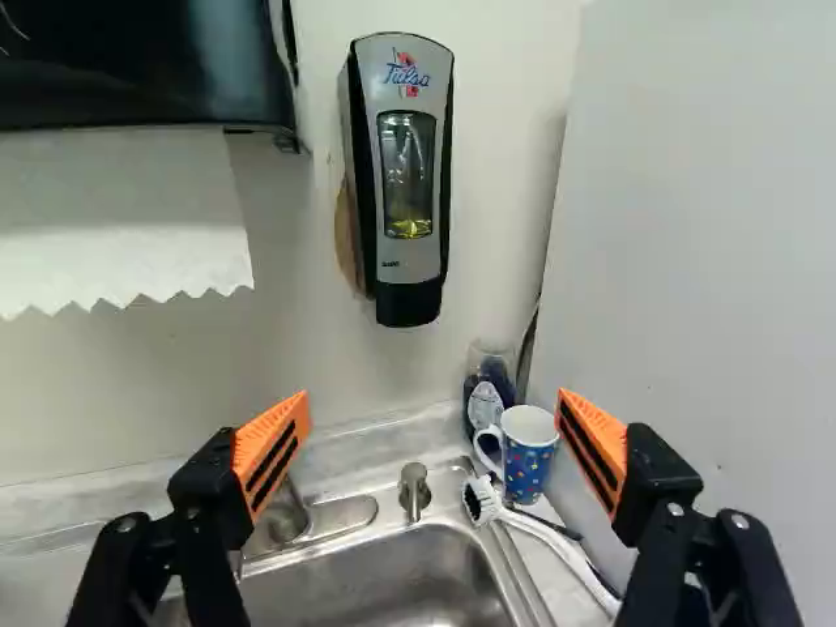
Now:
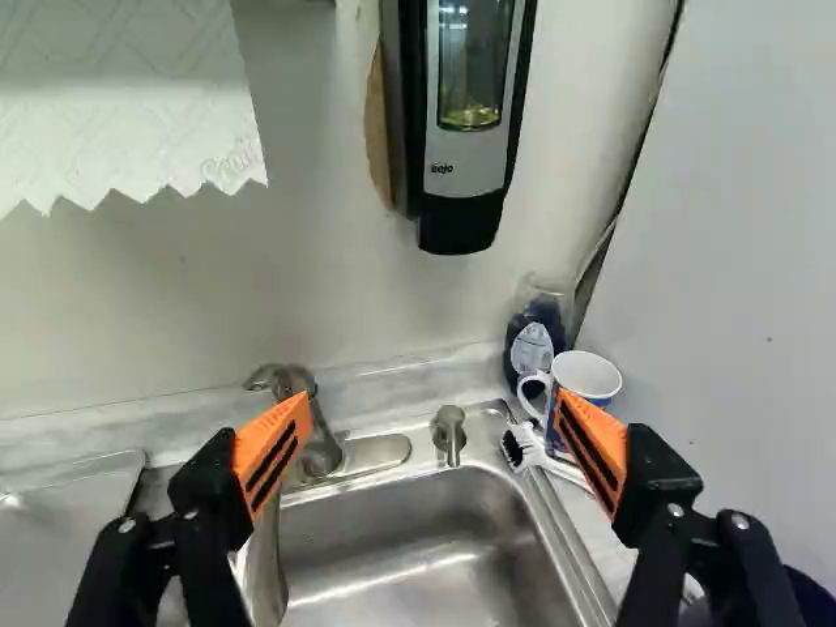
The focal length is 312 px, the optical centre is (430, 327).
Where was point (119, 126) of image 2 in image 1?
[151, 252]
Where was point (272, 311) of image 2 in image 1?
[249, 379]
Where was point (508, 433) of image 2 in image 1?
[468, 486]
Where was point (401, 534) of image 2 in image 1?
[369, 606]
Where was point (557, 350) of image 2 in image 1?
[506, 405]
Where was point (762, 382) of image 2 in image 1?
[652, 421]
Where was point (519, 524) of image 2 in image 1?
[482, 581]
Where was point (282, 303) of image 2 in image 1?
[259, 372]
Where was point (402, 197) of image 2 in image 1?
[363, 287]
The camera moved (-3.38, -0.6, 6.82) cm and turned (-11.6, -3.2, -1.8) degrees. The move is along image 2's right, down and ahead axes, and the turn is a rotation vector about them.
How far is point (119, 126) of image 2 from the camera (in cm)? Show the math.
Match in image 1: (151, 252)
Lens distortion: too large to triangulate
Depth by eye ≈ 14.3 cm
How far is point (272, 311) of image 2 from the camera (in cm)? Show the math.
Match in image 1: (249, 379)
Lens distortion: small
Corrected for the turn = (249, 379) rotated by (11.6, 3.2, 1.8) degrees = (273, 310)
Disparity in x = 273 - 272 = 1 px, too small to triangulate
Depth by eye ≈ 42.3 cm
